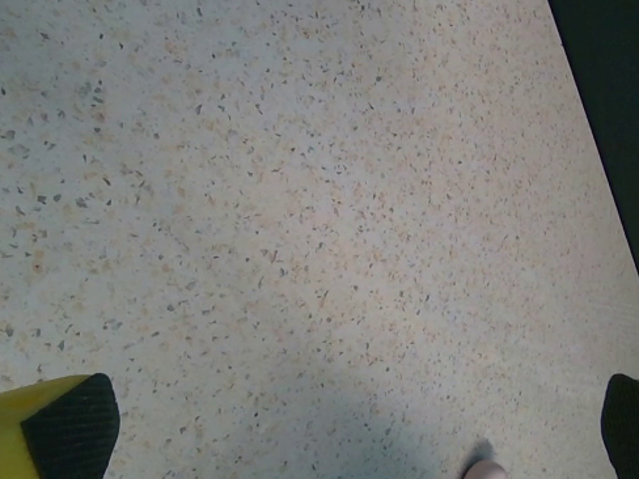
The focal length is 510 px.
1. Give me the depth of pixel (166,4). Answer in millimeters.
Its depth is about 193 millimeters.
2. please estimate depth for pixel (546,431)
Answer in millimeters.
Around 469 millimeters.
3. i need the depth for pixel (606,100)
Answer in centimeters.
It's 44.6 centimeters away.
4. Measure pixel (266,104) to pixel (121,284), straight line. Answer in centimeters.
That's roughly 9.8 centimeters.
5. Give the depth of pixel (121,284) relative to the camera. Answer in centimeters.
About 19.4 centimeters from the camera.
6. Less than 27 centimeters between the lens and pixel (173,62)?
Yes.
